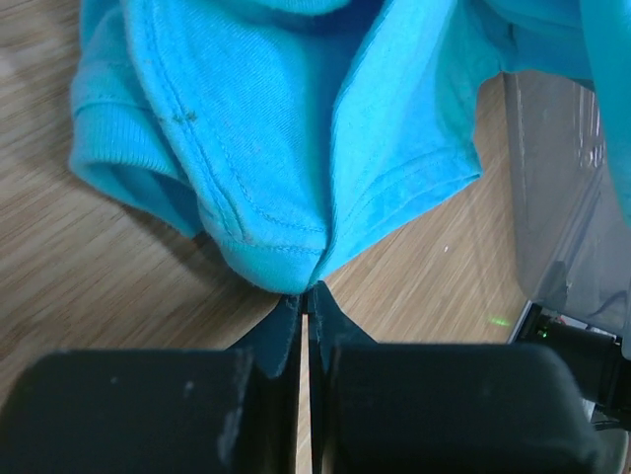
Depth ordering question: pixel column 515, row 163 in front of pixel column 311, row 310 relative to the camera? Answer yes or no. no
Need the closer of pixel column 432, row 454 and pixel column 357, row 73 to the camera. pixel column 432, row 454
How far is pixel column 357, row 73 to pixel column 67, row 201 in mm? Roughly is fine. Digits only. 81
